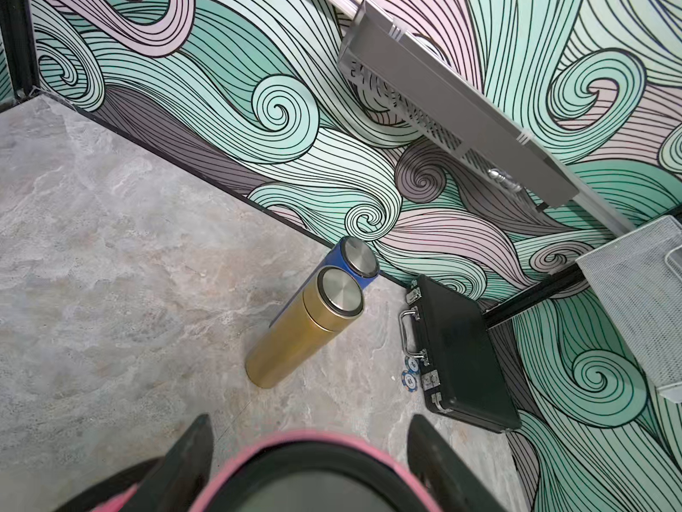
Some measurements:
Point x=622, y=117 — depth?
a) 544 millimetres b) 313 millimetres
a)
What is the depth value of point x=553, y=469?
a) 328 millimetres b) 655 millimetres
b)
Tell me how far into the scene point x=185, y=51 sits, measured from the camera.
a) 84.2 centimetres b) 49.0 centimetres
b)
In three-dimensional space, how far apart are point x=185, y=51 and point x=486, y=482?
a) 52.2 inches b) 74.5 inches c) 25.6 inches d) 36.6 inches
d)
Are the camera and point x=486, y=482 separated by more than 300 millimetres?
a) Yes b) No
a)
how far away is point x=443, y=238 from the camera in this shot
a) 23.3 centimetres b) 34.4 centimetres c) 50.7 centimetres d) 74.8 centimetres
d)
